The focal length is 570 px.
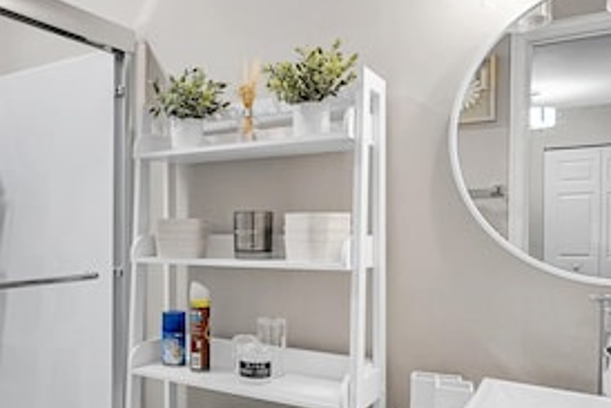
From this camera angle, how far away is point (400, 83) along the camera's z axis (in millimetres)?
1491

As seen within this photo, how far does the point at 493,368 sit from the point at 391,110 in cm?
66

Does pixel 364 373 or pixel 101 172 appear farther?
pixel 101 172

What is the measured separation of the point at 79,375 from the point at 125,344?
0.77 ft

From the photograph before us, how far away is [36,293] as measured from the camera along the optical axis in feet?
6.07

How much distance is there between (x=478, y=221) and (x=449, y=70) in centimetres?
37

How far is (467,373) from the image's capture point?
4.53ft

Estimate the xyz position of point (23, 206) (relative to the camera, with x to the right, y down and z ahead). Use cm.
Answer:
(-97, 1, 182)

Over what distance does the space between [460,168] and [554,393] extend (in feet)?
1.70

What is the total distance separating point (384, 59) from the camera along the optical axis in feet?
4.95

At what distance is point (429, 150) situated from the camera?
4.77 feet

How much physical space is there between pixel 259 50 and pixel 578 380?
1141 millimetres

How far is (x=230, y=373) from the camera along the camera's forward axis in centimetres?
146

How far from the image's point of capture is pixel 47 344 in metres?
1.88

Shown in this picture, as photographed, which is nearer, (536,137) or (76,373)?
(536,137)

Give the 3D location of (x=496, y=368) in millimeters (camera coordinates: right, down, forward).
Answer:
(415, 379, 1357)

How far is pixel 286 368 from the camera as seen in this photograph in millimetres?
1516

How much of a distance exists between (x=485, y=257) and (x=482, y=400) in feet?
1.16

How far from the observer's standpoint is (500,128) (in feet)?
4.55

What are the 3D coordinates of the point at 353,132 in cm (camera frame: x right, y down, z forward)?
(9, -15, 129)

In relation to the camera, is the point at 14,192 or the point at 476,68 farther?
the point at 14,192
